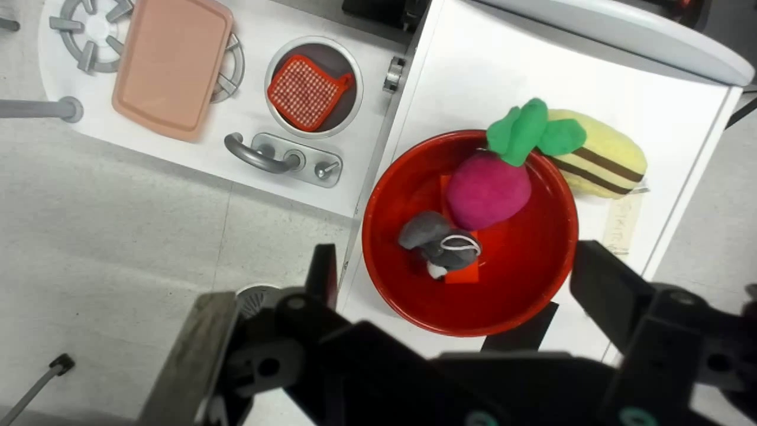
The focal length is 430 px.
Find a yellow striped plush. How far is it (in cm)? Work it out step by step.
Position in the image: (615, 142)
Edges: (587, 193), (601, 122)
Span in the image = √((601 - 587)² + (193 - 122)²) = 72 px
True span ≈ 5.5 cm
Depth = focal length × true span / span in the image = 430 × 5.5 / 72 = 32.8 cm
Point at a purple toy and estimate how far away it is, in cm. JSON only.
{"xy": [488, 190], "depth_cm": 30.4}
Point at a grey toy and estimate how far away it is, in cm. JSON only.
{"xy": [426, 229], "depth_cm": 33.7}
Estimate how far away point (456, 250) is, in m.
0.33
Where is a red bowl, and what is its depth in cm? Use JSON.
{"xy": [514, 290], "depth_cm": 36.1}
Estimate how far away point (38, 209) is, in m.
1.27
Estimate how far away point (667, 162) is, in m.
0.36
